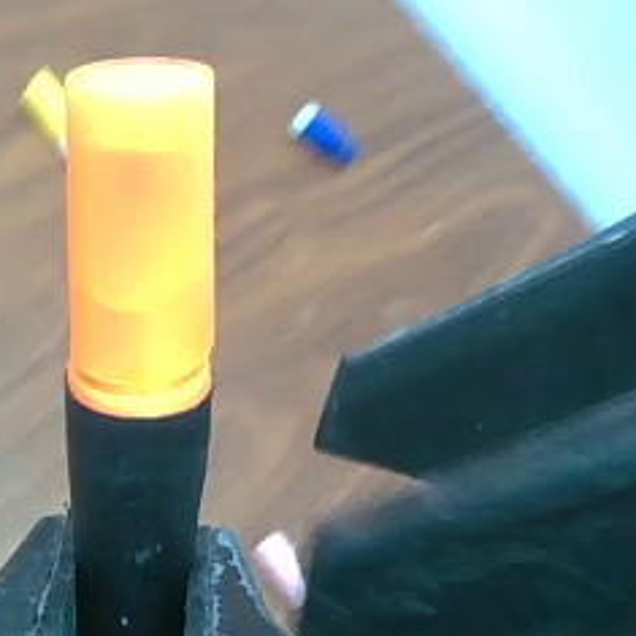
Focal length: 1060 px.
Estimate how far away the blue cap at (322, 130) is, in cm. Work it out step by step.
True size ≈ 4.0 cm
Edge pixels: (295, 114), (355, 151)
Size in pixels = sqrt((355 - 295)^2 + (151 - 114)^2) = 70 px
Depth = focal length * true size / size in pixels = 1060 * 4.0 / 70 = 60.6 cm
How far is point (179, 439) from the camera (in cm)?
11.2
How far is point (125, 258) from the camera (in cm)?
10.5
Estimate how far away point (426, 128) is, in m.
0.67
